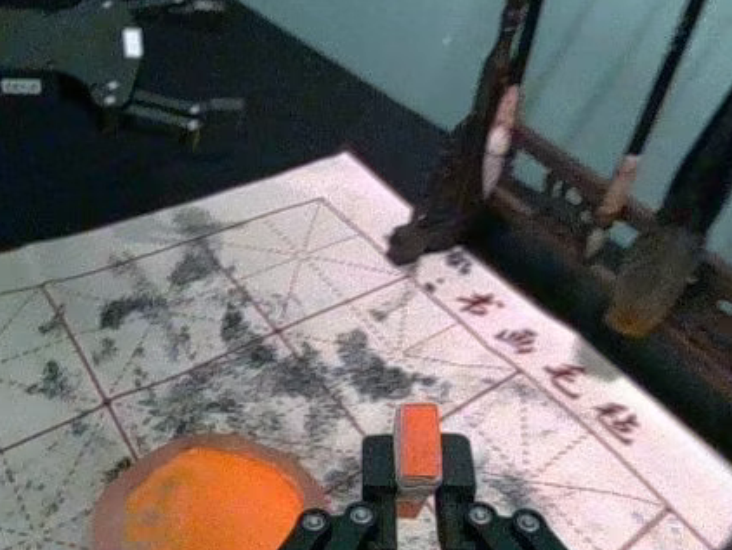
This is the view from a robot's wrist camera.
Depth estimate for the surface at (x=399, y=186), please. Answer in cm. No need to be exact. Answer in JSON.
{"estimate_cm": 52}
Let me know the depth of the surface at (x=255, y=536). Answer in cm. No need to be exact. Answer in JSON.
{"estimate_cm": 29}
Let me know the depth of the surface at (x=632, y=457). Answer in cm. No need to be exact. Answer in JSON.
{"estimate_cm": 35}
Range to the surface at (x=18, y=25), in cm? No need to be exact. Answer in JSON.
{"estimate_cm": 34}
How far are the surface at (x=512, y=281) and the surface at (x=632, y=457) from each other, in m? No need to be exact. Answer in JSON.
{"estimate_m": 0.14}
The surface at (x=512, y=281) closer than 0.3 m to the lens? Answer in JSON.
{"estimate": false}
